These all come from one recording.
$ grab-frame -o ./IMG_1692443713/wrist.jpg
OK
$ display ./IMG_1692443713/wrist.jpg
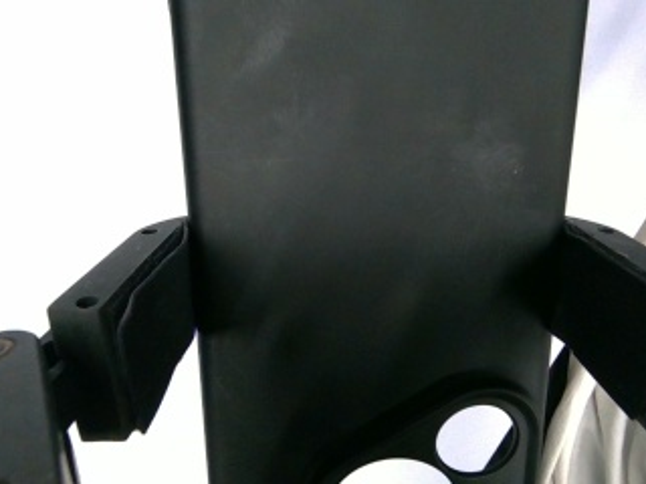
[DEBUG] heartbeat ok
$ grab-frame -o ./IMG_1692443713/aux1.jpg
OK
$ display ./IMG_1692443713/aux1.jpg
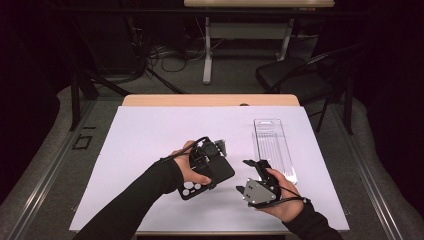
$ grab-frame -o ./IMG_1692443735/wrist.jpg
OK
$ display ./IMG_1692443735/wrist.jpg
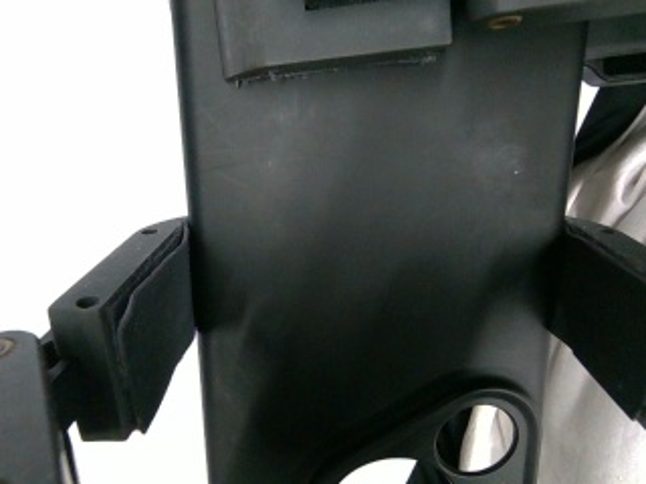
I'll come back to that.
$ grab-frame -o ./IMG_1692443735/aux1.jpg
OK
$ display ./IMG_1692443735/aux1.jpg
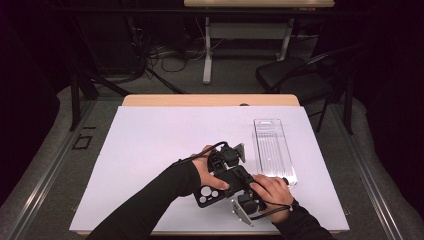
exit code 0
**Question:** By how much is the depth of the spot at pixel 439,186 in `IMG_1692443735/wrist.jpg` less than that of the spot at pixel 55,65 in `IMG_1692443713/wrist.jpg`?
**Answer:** 10.0 centimeters.

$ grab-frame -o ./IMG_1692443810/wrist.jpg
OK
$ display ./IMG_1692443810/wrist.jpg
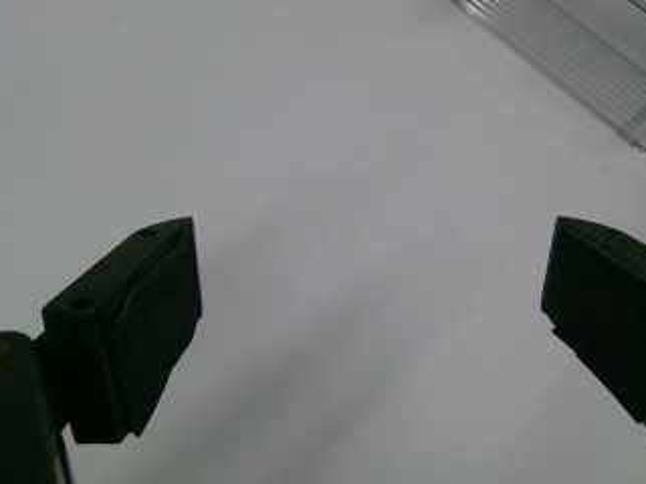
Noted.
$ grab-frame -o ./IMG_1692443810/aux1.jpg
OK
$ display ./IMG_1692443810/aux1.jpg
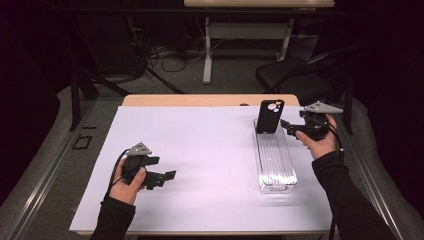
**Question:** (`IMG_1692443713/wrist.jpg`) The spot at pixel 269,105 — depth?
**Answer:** Approximately 7.6 centimeters.

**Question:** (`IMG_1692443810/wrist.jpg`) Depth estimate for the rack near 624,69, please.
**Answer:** Approximately 35.0 centimeters.

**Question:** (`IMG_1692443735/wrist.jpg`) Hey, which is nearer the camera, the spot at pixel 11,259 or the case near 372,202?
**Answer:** The case near 372,202.

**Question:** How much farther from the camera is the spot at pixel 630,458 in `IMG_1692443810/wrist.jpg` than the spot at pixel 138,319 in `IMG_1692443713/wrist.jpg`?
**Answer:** 12.7 centimeters.

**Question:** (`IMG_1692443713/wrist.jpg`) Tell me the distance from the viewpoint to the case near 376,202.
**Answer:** Approximately 8.0 centimeters.

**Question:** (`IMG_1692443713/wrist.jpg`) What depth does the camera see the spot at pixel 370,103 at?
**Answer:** Approximately 7.6 centimeters.

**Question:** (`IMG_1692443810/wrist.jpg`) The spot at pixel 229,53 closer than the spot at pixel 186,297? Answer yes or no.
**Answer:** No.

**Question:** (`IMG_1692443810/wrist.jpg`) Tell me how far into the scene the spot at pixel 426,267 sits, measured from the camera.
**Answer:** Approximately 22.7 centimeters.

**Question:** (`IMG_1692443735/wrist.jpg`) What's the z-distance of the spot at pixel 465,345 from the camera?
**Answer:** Approximately 8.6 centimeters.

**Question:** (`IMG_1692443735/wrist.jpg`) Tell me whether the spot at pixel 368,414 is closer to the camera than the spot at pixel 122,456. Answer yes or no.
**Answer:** Yes.

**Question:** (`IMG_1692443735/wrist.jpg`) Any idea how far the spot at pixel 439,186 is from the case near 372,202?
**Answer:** Approximately 1.2 centimeters.

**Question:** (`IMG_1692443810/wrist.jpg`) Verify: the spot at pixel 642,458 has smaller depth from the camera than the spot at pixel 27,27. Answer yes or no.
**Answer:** Yes.

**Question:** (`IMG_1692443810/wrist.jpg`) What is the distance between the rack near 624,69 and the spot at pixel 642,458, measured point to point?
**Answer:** Approximately 30.8 centimeters.

